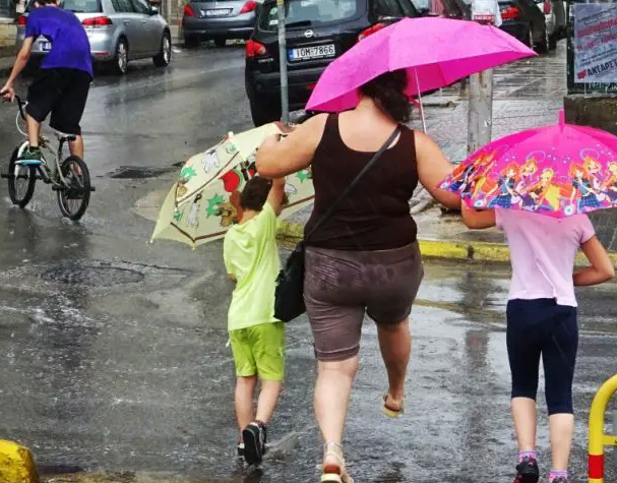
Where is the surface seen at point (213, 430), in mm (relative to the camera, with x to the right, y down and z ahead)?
(-468, 936, 7209)

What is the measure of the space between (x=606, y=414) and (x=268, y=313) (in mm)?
1921

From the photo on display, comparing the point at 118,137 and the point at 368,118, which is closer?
the point at 368,118

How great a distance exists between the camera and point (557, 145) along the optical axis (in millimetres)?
5456

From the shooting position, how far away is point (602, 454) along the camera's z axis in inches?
203

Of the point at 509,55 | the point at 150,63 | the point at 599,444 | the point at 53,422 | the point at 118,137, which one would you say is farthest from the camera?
the point at 150,63

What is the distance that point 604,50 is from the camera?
645 inches

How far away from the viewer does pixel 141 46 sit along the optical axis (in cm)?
2743

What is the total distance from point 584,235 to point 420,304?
4346 millimetres

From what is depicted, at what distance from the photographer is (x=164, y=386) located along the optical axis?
26.2 ft

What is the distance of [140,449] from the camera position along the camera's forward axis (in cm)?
693

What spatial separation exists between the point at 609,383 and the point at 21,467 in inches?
105

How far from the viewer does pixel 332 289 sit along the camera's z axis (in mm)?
5917

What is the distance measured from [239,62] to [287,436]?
22922 millimetres

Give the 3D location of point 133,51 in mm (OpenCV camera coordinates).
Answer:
(-3248, -3531, 27069)

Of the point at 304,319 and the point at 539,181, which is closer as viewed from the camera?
the point at 539,181

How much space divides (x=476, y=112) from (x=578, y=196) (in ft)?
25.2

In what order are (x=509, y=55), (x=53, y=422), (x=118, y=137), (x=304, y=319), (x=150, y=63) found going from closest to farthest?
1. (x=509, y=55)
2. (x=53, y=422)
3. (x=304, y=319)
4. (x=118, y=137)
5. (x=150, y=63)

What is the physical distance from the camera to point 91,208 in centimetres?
1364

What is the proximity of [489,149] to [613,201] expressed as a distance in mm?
588

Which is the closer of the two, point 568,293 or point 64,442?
point 568,293

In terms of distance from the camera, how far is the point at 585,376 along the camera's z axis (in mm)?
8077

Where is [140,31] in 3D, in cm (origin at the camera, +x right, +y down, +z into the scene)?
(-313, -393, 2719)
